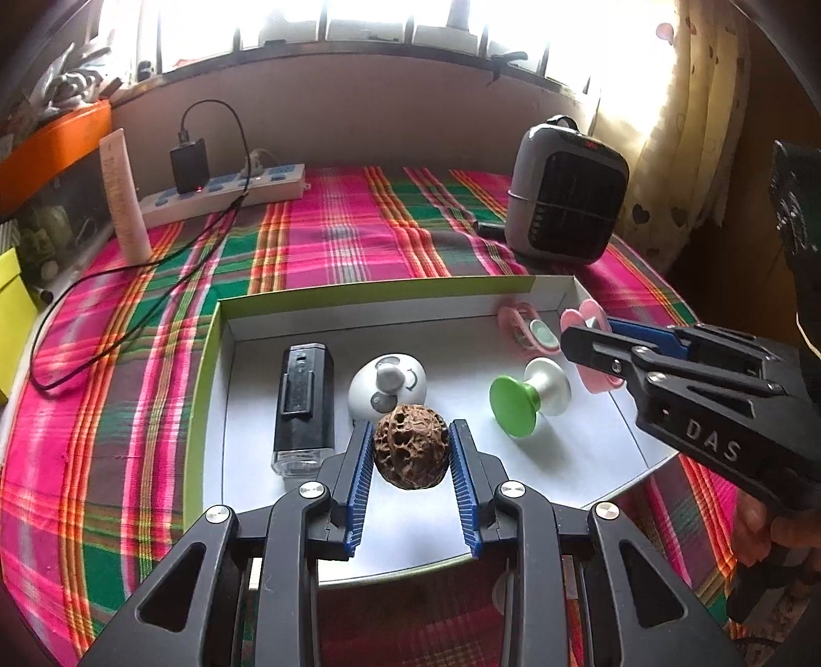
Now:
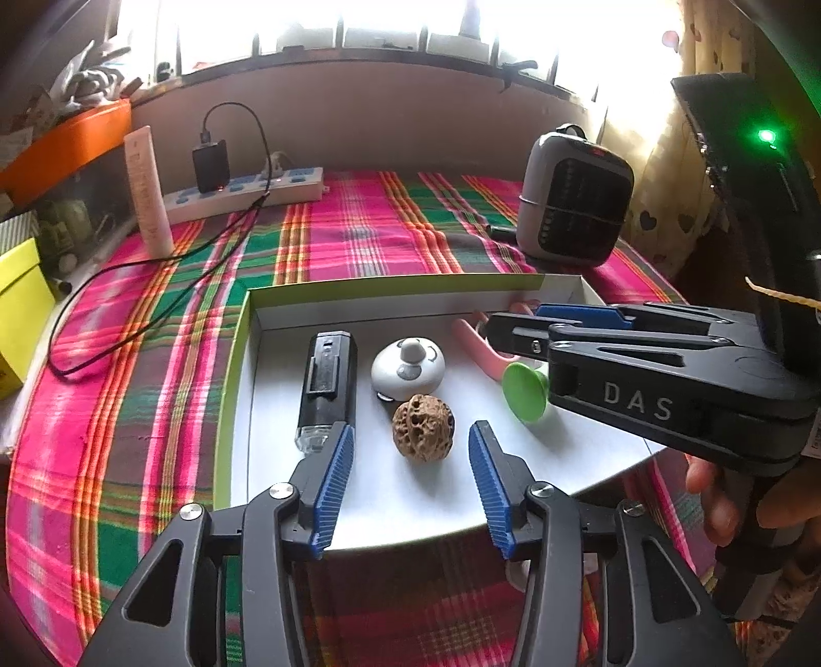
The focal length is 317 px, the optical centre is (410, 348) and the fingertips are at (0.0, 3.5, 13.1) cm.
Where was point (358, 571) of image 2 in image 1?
[339, 603]
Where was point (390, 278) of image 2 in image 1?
[370, 284]
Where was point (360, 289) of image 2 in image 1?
[338, 296]
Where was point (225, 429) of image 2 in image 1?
[195, 451]
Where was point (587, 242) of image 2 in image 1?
[580, 239]
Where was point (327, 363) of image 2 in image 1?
[301, 379]
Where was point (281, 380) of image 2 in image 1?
[255, 397]
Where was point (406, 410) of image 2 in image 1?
[387, 426]
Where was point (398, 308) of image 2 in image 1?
[379, 315]
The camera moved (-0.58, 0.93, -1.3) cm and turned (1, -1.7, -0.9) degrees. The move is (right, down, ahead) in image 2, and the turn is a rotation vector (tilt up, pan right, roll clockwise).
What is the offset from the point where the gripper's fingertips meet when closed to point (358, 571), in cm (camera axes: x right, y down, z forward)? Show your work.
Same point in image 1: (339, 603)
Lens distortion: too large to triangulate
Depth ≈ 11.1 cm
Right of the camera ≈ -2.2 cm
Down from the camera ≈ 9.6 cm
Offset = (right, down, depth) − fingertips = (-2.2, 9.6, 11.1) − (0.0, 3.5, 13.1) = (-2.2, 6.1, -2.0) cm
Would closing now pinch that exact spot? no
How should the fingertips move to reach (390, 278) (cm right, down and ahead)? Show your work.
Same point in image 1: (370, 284)
Lens distortion: too large to triangulate
Depth ≈ 18.9 cm
Right of the camera = (x − centre x) × depth / focal length = (390 − 410) × 18.9 / 317 = -1.2 cm
Down from the camera = (y − centre y) × depth / focal length = (278 − 348) × 18.9 / 317 = -4.2 cm
Offset = (right, down, depth) − fingertips = (-1.2, -4.2, 18.9) − (0.0, 3.5, 13.1) = (-1.2, -7.7, 5.8) cm
Would closing now pinch that exact spot? no
